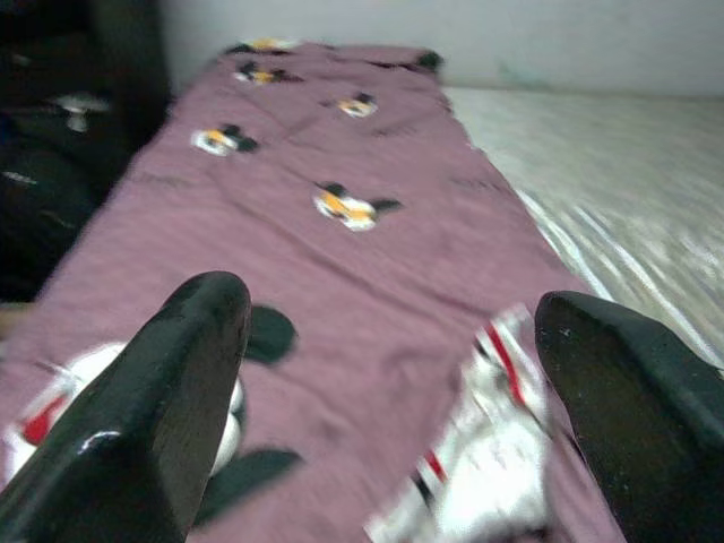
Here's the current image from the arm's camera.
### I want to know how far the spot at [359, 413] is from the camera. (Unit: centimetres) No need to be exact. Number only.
38

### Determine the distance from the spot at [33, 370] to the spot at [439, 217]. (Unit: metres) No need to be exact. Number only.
0.51

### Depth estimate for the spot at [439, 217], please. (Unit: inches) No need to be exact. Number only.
26

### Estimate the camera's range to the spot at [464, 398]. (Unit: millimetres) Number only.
354

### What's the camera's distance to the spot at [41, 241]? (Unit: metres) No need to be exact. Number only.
0.96

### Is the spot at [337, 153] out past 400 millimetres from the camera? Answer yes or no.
yes

